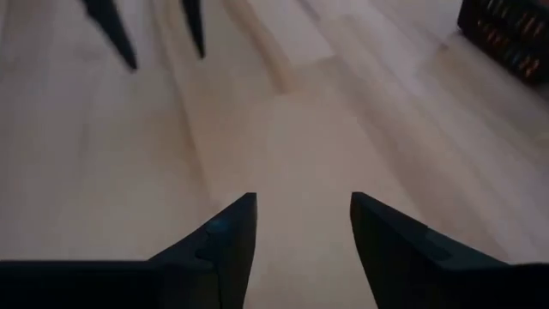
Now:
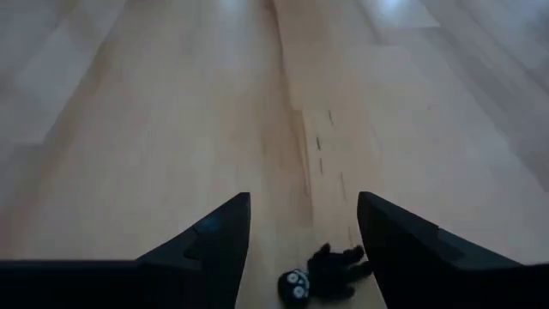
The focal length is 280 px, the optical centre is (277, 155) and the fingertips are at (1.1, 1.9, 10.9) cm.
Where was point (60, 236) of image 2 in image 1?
out of view
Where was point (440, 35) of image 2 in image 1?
[336, 67]
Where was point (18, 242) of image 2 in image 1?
out of view
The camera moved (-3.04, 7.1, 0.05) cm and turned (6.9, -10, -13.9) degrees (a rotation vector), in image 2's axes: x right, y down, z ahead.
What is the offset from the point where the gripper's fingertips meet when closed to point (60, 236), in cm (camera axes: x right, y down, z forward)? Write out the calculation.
Same point in image 1: out of view, so can't triangulate
Depth by eye ≈ 11.9 cm
Right of the camera ≈ -9.4 cm
Down from the camera ≈ 3.5 cm
From the fingertips = (right, down, depth) - fingertips = (-9.4, 3.5, 11.9) - (1.1, 1.9, 10.9) = (-10.5, 1.6, 1.0) cm
Is that point where the fingertips would close? no
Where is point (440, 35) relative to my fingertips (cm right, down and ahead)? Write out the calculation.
Same point in image 1: (336, 67)
Lens distortion: small
Corrected for the turn = (336, 67) rotated by (-6.9, 10, 13.9) degrees = (403, 122)
Parallax in y = 122 - 35 = 87 px
Pixels from centre = 122 - 155 = -33 px
Depth = (focal length × move down - pixels from centre × move ahead) / parallax = (280 × 7.1 - (-33) × 0.05) / 87 = (1988 - (-1.65)) / 87 = 1989.65 / 87 = 22.9 cm
Right of the camera ≈ 13.5 cm
Down from the camera ≈ -9.9 cm
From the fingertips = (right, down, depth) - fingertips = (13.5, -9.9, 22.9) - (1.1, 1.9, 10.9) = (12.4, -11.8, 12.0) cm
Is that point where the fingertips would close? no
